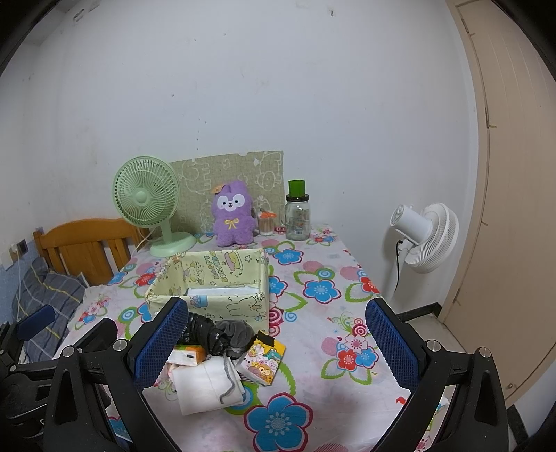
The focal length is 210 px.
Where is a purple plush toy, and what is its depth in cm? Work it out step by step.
Position in the image: (234, 223)
Edge pixels: (213, 214), (251, 211)
Size in pixels = sqrt((251 - 213)^2 + (214 - 211)^2) = 38 px
Physical size: about 12.6 cm
Distance = focal length * physical size / size in pixels = 210 * 12.6 / 38 = 69.6 cm
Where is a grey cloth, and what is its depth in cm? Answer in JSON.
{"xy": [240, 335], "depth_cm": 28.1}
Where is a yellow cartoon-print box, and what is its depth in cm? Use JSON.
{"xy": [221, 284], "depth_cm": 44.2}
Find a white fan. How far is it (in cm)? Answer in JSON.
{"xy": [431, 231], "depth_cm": 63.3}
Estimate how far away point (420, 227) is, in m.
0.649
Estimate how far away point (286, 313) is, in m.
0.386
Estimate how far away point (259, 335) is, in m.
0.287
